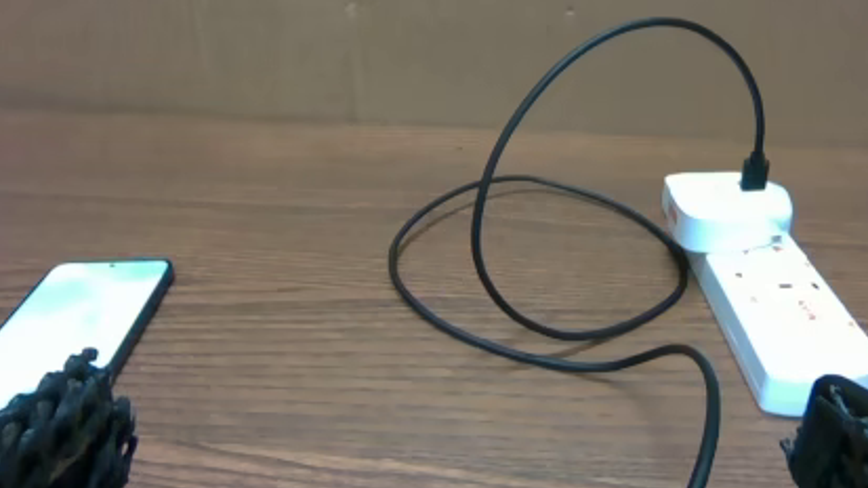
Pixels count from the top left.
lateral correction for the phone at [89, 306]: left
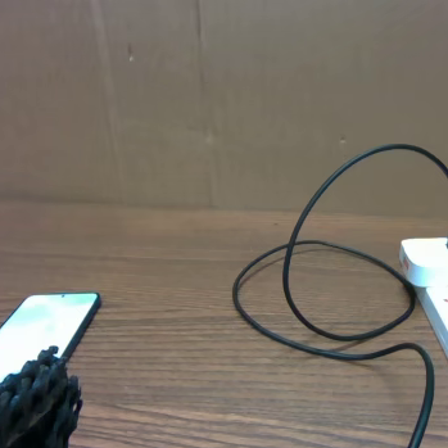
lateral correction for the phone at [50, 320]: left
